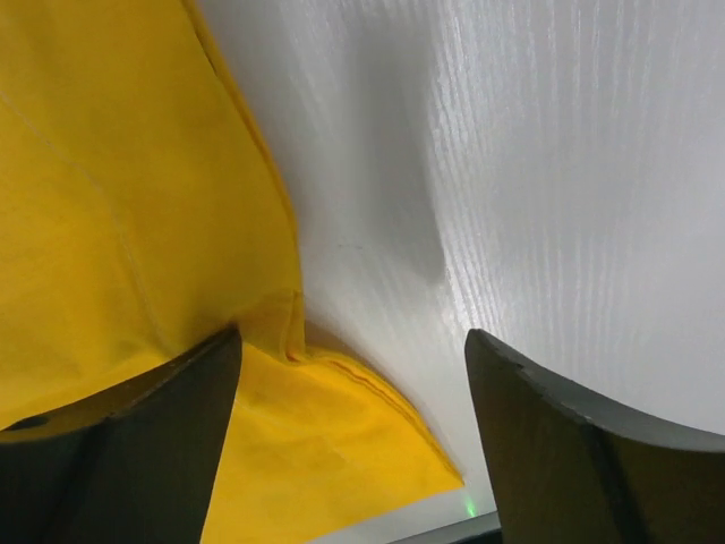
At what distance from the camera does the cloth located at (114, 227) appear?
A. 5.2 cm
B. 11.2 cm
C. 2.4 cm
B
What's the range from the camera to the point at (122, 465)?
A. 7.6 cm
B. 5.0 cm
A
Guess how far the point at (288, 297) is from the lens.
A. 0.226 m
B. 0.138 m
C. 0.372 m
B
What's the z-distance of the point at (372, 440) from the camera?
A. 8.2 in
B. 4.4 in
A
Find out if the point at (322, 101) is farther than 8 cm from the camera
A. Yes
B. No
A
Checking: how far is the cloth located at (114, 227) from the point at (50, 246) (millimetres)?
18 mm.
